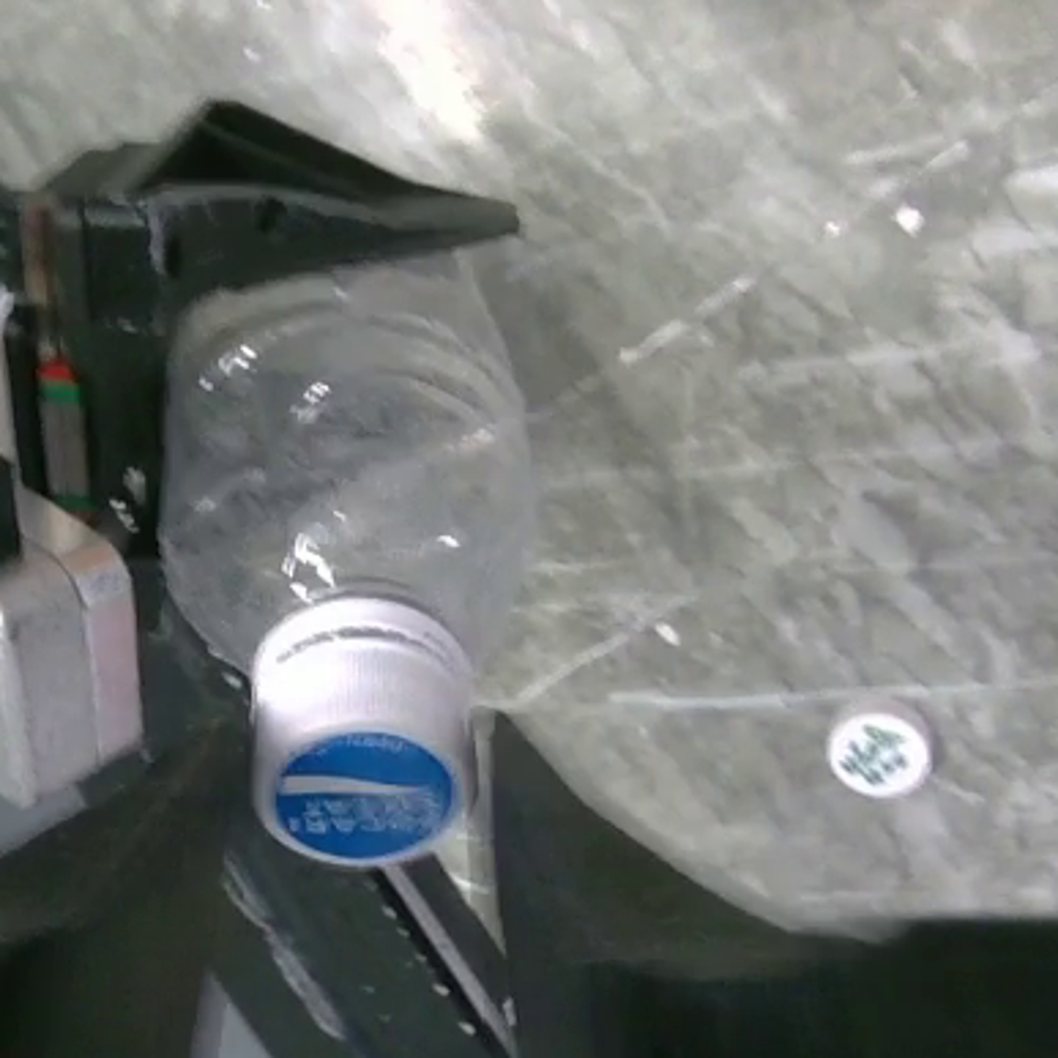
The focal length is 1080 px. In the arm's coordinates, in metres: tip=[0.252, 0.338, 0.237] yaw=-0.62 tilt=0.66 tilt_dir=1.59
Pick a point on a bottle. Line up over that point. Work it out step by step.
Bottle: pixel (348, 498)
Going straight down, the gripper lands at: (356, 736)
Offset right in the picture ≈ -0.018 m
Offset up in the picture ≈ 0.023 m
Picture right, in the arm's axes = (cos(yaw), sin(yaw)) = (cos(-0.62), sin(-0.62)) = (0.814, -0.581)
Picture up, in the arm's axes = (-sin(yaw), cos(yaw)) = (0.581, 0.814)
Move = offset right * picture right + offset up * picture up = -0.018 * (0.814, -0.581) + 0.023 * (0.581, 0.814) = (-0.001, 0.029) m
Goal = tip + move = (0.252, 0.338) + (-0.001, 0.029) = (0.251, 0.367) m
Distance to move = sqrt((-0.001)^2 + 0.029^2) = 0.029 m
Lined up before moving (within 0.02 m)? 0.029 >= 0.02, so no
